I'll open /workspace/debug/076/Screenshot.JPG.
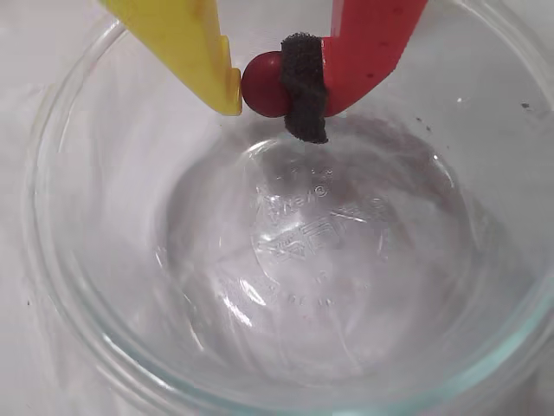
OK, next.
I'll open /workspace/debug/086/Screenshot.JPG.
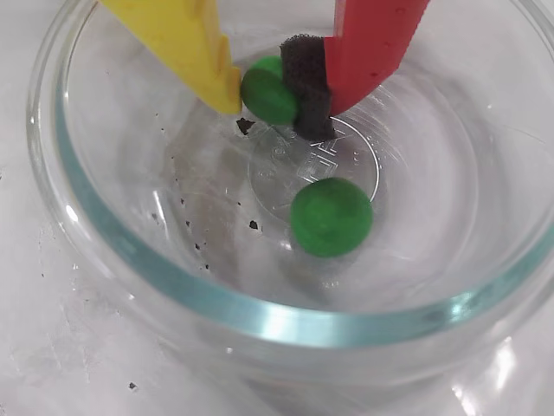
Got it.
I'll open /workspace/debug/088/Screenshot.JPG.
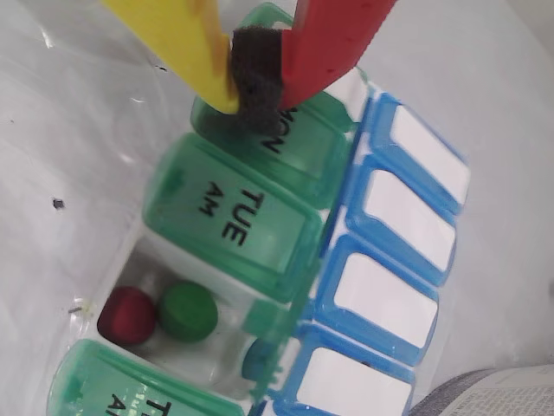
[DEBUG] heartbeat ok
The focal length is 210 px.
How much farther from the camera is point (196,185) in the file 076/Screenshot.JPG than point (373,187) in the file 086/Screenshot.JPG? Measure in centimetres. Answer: 2.1cm
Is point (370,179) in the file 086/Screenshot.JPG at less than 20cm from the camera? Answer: Yes
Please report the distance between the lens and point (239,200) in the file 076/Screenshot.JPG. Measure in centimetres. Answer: 12.2cm
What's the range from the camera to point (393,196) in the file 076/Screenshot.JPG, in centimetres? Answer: 12.0cm
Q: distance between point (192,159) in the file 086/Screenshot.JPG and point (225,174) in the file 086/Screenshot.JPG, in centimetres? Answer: 1.9cm
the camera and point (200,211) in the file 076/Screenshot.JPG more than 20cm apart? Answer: No
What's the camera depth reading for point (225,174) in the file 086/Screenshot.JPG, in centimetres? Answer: 10.5cm
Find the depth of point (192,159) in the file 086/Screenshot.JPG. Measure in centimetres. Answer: 10.7cm
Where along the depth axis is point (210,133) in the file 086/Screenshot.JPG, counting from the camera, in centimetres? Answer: 10.8cm
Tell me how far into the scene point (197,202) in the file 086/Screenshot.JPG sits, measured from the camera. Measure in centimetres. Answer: 10.3cm
